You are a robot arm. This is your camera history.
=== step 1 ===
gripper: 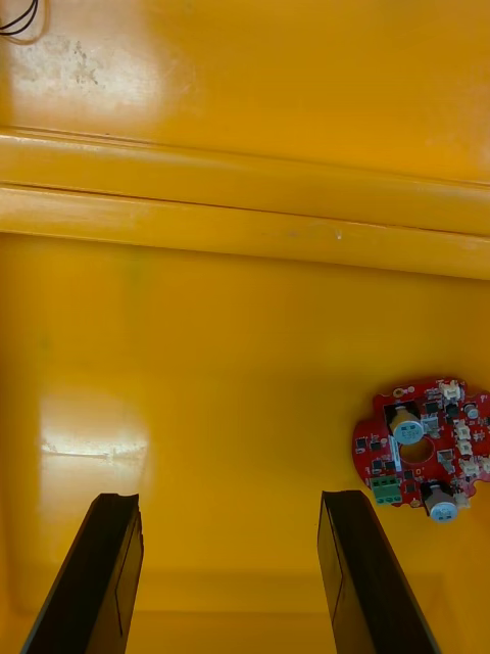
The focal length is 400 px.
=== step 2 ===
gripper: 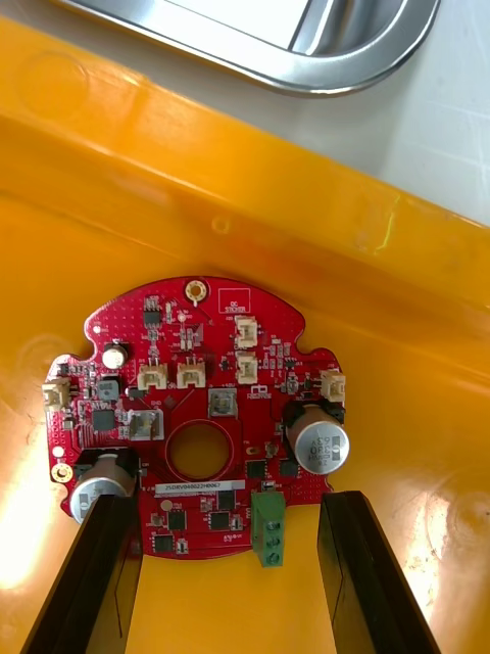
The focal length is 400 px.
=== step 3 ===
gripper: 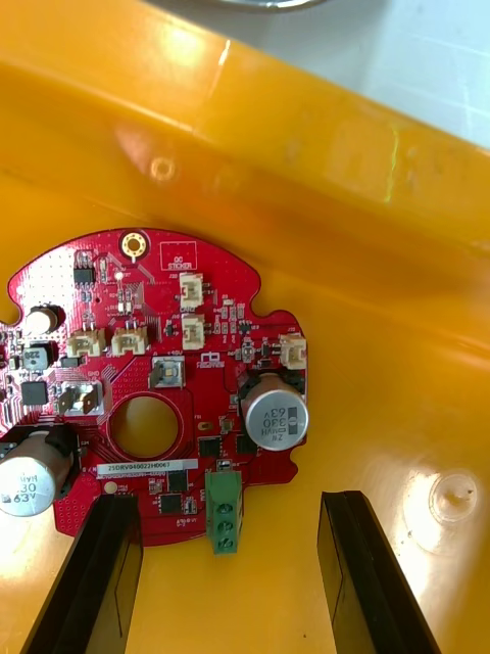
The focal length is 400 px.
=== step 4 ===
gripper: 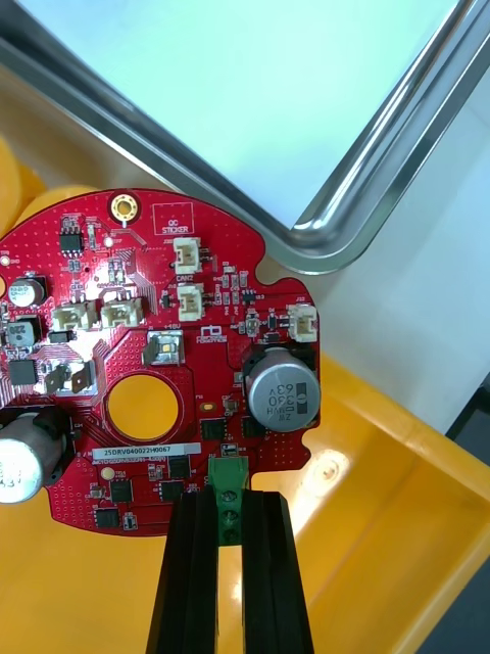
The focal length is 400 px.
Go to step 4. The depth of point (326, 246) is 23.0 cm.
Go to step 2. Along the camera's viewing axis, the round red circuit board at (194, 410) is 12.3 cm out.
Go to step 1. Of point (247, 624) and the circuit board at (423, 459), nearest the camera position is the circuit board at (423, 459).
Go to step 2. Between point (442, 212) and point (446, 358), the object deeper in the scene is point (446, 358).
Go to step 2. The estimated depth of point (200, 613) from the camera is 13.2 cm.
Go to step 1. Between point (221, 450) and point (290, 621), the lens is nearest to point (221, 450).
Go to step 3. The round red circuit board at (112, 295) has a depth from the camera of 10.5 cm.
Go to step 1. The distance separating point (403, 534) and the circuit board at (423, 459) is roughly 7.1 cm.
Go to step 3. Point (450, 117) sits 13.0 cm from the camera.
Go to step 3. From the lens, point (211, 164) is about 6.7 cm away.
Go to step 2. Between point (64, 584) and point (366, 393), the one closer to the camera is point (64, 584).
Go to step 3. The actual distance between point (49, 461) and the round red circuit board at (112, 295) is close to 4.3 cm.
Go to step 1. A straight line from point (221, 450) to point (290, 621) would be 15.9 cm long.
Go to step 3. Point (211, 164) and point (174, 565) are 11.6 cm apart.
